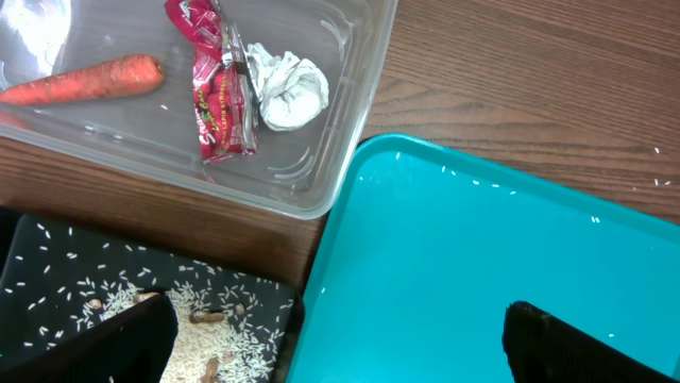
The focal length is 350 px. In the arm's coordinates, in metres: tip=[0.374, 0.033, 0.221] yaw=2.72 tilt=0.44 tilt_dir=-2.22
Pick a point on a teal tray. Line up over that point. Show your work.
Teal tray: at (459, 237)
Spot straight below the gripper: (314, 221)
Error right in the picture ≈ 0.140 m
Error up in the picture ≈ -0.016 m
Picture right, in the arm's axes = (cos(yaw), sin(yaw)) = (cos(2.72), sin(2.72)) = (-0.912, 0.409)
Picture up, in the arm's axes = (-sin(yaw), cos(yaw)) = (-0.409, -0.912)
Move = error right · picture right + error up · picture up = 0.140 · (-0.912, 0.409) + (-0.016) · (-0.409, -0.912) = (-0.121, 0.072) m
Target = tip + move = (0.374, 0.033) + (-0.121, 0.072) = (0.253, 0.105) m
Length of the move = √((-0.121)² + 0.072²) = 0.141 m
Lined up before the move (within 0.02 m)? 0.141 ≥ 0.02, so no
